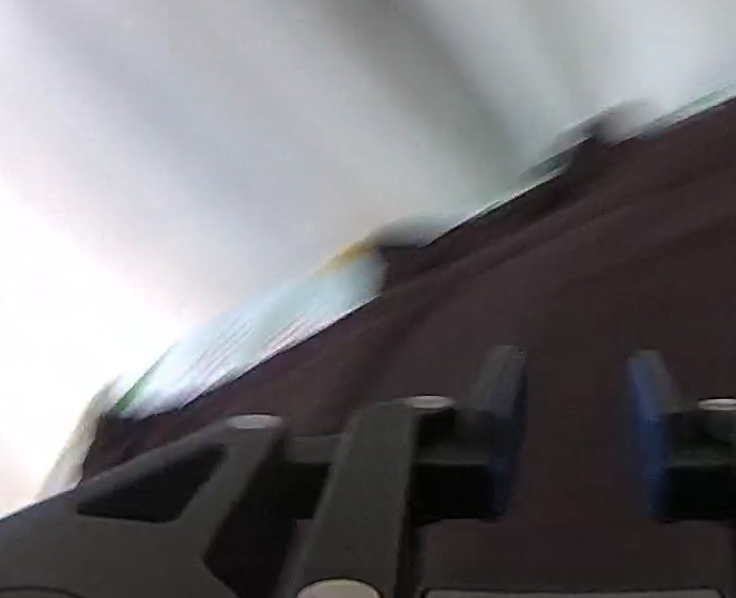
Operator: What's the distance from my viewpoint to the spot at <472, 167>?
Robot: 635 mm
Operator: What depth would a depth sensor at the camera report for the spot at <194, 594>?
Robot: 62 mm
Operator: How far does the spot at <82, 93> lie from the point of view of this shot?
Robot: 668 mm
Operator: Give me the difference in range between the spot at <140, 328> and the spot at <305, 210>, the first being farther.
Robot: 147 mm
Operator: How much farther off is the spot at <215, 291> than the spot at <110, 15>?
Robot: 171 mm
